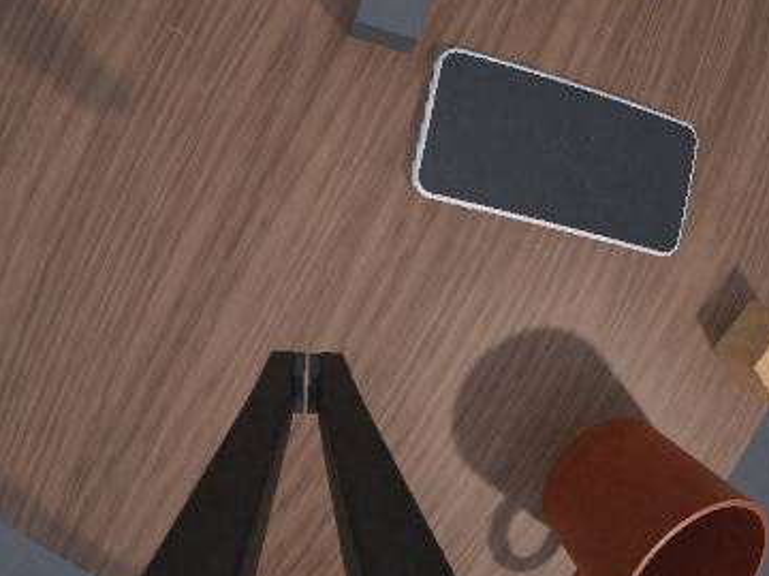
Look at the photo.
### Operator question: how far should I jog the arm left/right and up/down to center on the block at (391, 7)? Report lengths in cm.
The horizontal and vertical correction to target the block at (391, 7) is 3.4 cm to the right and 11.4 cm up.

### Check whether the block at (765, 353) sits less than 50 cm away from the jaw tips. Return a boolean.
True

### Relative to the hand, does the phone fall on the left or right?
The phone is positioned to the gripper's right.

